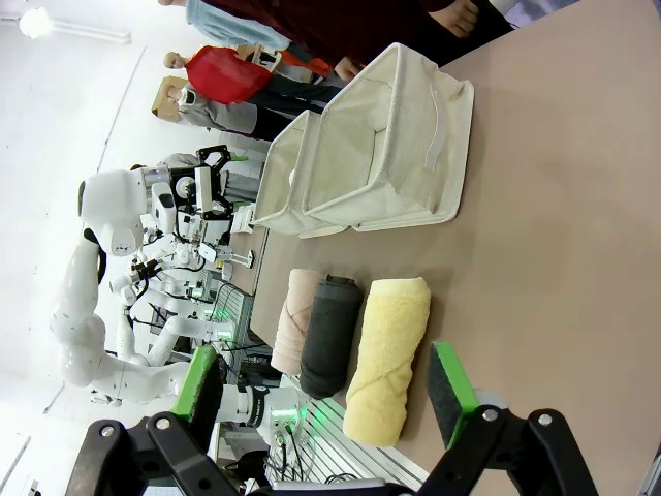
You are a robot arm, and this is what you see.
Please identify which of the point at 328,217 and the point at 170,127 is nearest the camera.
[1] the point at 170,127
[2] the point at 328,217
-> 2
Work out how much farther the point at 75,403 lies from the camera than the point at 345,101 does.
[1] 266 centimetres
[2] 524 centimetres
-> 1
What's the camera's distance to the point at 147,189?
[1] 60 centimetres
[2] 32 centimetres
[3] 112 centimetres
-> 1
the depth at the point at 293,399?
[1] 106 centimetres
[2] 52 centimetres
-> 1
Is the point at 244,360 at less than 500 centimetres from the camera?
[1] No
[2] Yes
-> 2
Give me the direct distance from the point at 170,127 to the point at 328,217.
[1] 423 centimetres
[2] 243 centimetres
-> 1
